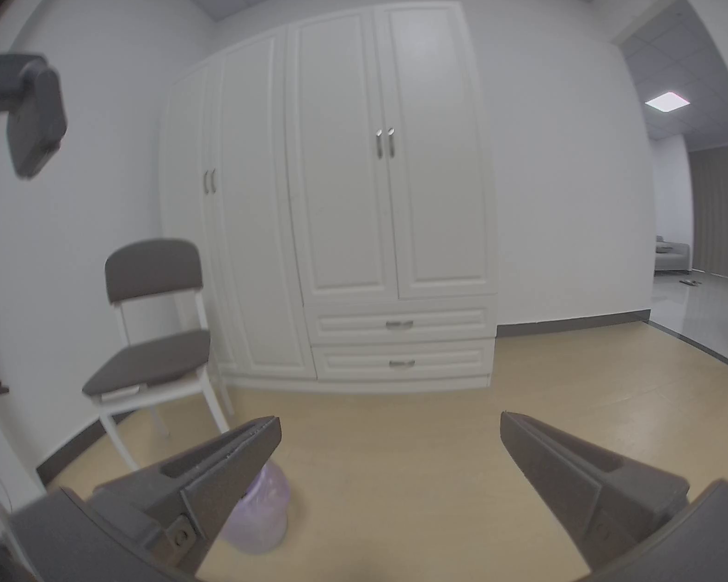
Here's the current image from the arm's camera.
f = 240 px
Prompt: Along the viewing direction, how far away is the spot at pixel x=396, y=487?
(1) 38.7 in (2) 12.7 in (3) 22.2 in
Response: 3

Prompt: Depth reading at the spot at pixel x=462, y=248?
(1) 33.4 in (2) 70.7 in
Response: 1

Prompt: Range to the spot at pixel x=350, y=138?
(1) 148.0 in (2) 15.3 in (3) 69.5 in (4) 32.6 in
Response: 4

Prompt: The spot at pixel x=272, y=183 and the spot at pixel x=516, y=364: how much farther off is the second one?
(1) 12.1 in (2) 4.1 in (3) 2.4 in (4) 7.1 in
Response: 4

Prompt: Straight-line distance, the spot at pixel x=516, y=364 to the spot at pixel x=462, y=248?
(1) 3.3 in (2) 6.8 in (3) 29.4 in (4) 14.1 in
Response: 3

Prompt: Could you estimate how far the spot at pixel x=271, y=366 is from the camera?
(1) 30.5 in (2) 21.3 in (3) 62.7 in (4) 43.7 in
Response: 4

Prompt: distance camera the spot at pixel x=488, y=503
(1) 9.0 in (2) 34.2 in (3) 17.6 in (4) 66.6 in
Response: 3

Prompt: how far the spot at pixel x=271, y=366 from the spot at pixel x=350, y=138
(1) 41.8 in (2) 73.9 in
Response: 1

